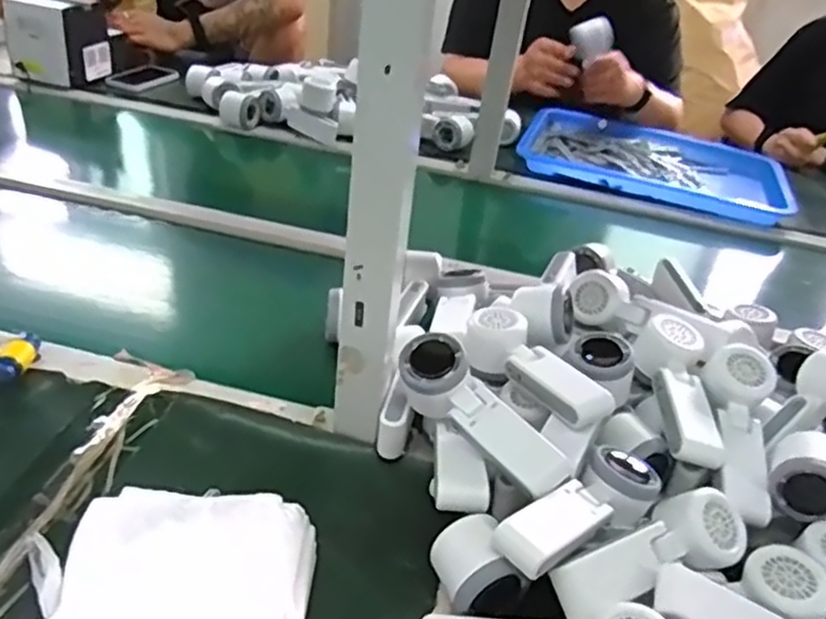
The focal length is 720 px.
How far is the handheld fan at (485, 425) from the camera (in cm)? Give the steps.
Edge pixels: (407, 343), (547, 492)
Actual size ~ 16.6 cm
Size in pixels = sqrt((547 - 407)**2 + (492 - 343)**2) = 204 px
Depth = focal length * actual size / size in pixels = 720 * 16.6 / 204 = 58.6 cm
